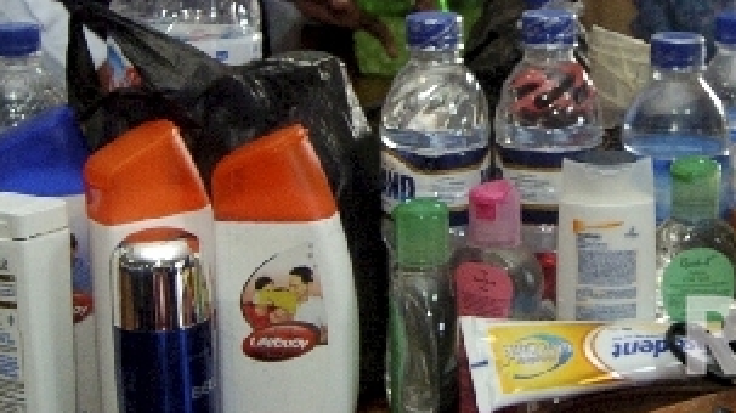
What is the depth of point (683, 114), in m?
1.247
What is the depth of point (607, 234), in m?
1.012
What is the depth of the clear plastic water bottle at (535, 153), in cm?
122.1
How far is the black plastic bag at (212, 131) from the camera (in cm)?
106.4
